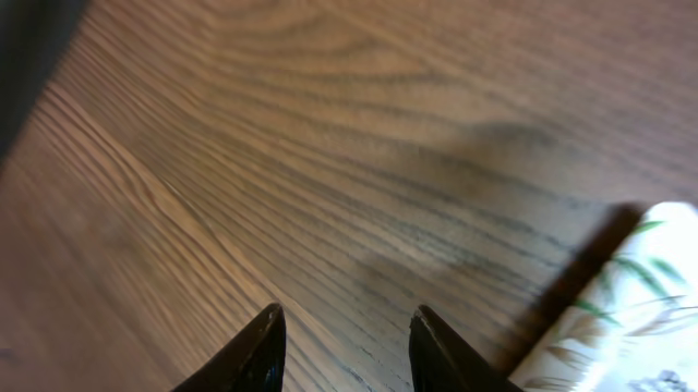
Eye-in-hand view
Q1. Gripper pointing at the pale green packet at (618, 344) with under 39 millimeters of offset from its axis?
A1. No

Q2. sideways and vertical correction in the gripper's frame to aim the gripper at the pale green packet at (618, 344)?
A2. Right by 90 millimeters and down by 22 millimeters

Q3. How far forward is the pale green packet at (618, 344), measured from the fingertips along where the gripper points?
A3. 13 millimeters

